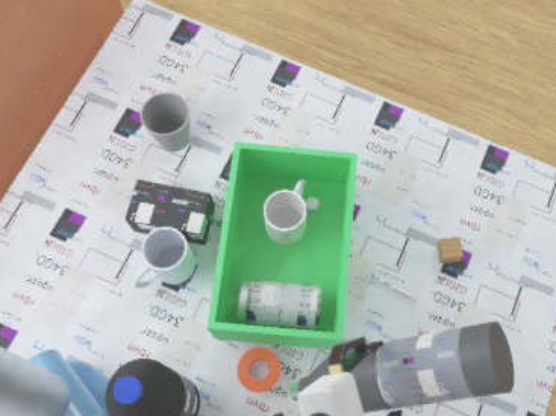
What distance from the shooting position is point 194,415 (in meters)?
1.097

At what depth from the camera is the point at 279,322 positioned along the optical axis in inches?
43.85

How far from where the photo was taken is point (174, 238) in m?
1.163

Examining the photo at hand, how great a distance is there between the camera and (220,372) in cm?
114.2

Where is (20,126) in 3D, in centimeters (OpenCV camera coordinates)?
(-46.1, -15.0, 131.1)

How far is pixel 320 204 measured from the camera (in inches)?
48.13

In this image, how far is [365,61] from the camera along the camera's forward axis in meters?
2.258

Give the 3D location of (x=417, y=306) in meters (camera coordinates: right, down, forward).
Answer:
(0.236, 0.165, 1.164)

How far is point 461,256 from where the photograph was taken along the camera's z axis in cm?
115.4

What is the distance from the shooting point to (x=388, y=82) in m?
2.232

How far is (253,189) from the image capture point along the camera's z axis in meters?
1.235
